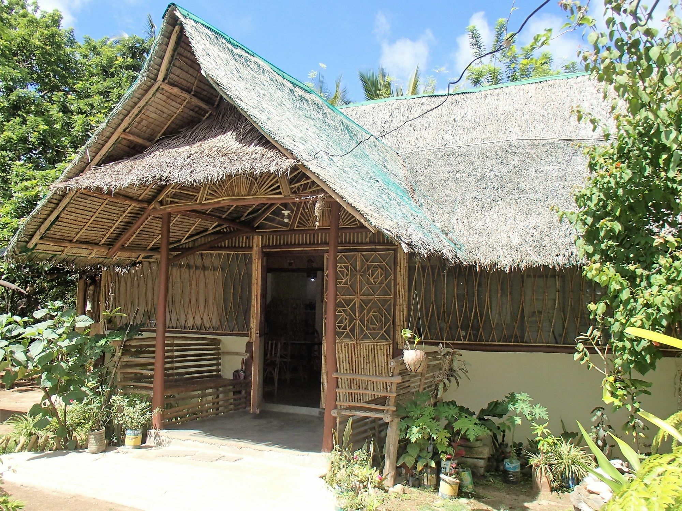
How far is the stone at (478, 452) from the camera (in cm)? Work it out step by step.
Opposite edges: (462, 448), (489, 448)
Physical size ≈ 25.6 cm
Size in the image = 489 - 462 = 27 px
Focal length ≈ 520 px
Depth = focal length * physical size / size in the image = 520 * 25.6 / 27 = 493.0 cm
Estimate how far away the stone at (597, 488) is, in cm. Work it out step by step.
Opposite edges: (587, 490), (610, 488)
Physical size ≈ 16.0 cm
Size in the image = sqrt((610 - 587)^2 + (490 - 488)^2) = 23 px
Depth = focal length * physical size / size in the image = 520 * 16.0 / 23 = 361.7 cm
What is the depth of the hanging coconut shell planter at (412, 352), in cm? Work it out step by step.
Opposite edges: (409, 329), (413, 372)
Physical size ≈ 35.3 cm
Size in the image = sqrt((413 - 409)^2 + (372 - 329)^2) = 43 px
Depth = focal length * physical size / size in the image = 520 * 35.3 / 43 = 426.9 cm
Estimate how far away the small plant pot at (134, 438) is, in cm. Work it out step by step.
Opposite edges: (133, 429), (133, 448)
Physical size ≈ 20.0 cm
Size in the image = 448 - 429 = 19 px
Depth = focal length * physical size / size in the image = 520 * 20.0 / 19 = 547.4 cm
